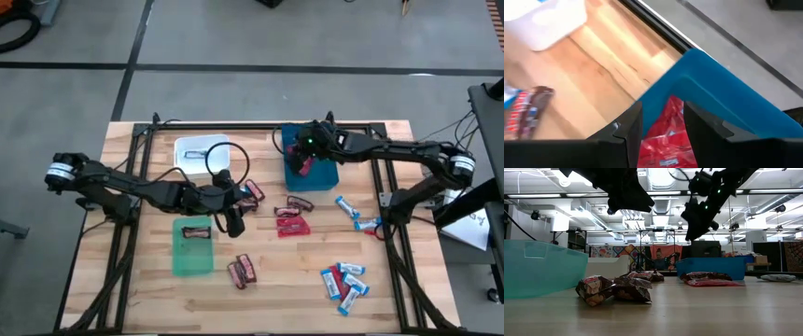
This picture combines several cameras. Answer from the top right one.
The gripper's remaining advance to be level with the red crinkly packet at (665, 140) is 7.9 cm.
